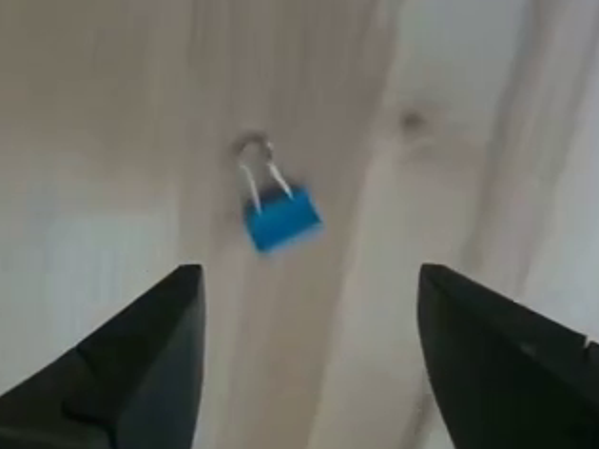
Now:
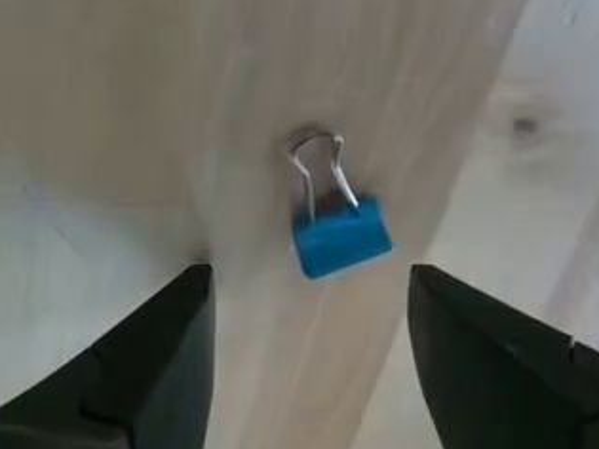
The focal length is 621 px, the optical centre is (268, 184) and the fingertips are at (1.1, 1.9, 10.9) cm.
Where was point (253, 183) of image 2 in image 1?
[210, 182]
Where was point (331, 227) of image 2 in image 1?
[274, 212]
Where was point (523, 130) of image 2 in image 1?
[411, 126]
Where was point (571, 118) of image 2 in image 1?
[450, 111]
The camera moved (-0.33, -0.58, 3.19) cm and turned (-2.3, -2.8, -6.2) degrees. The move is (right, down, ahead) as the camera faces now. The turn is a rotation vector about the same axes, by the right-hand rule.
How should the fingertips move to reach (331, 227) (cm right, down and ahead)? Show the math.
Match in image 1: (274, 212)
Lens distortion: small
Corrected for the turn = (274, 212) rotated by (2.3, 2.8, 6.2) degrees = (303, 189)
Shift in y = 189 - 227 = -38 px
Pixels from centre = 189 - 184 = 5 px
Depth = (focal length * move down - pixels from centre * move ahead) / shift = (621 * (-0.58) - 5 * 3.19) / (-38) = (-360.18 - 15.95) / (-38) = -376.13 / (-38) = 9.9 cm
Right of the camera = (x - centre x) * depth / focal length = (331 - 268) * 9.9 / 621 = 1.0 cm
Down from the camera = (y - centre y) * depth / focal length = (227 - 184) * 9.9 / 621 = 0.7 cm
From the fingertips = (right, down, depth) - fingertips = (1.0, 0.7, 9.9) - (1.1, 1.9, 10.9) = (-0.1, -1.2, -1.0) cm
Between the fingers? maybe
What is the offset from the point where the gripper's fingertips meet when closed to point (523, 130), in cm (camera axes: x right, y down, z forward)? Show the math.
Match in image 1: (411, 126)
Lens distortion: small
Corrected for the turn = (411, 126) rotated by (2.3, 2.8, 6.2) degrees = (451, 118)
Shift in x = 451 - 523 = -72 px
Pixels from centre = 451 - 268 = 183 px
Depth = (focal length * move right - pixels from centre * move ahead) / shift = (621 * (-0.33) - 183 * 3.19) / (-72) = (-204.93 - 583.77) / (-72) = -788.7 / (-72) = 11.0 cm
Right of the camera = (x - centre x) * depth / focal length = (523 - 268) * 11.0 / 621 = 4.5 cm
Down from the camera = (y - centre y) * depth / focal length = (130 - 184) * 11.0 / 621 = -1.0 cm
From the fingertips = (right, down, depth) - fingertips = (4.5, -1.0, 11.0) - (1.1, 1.9, 10.9) = (3.4, -2.9, 0.1) cm
Between the fingers? no
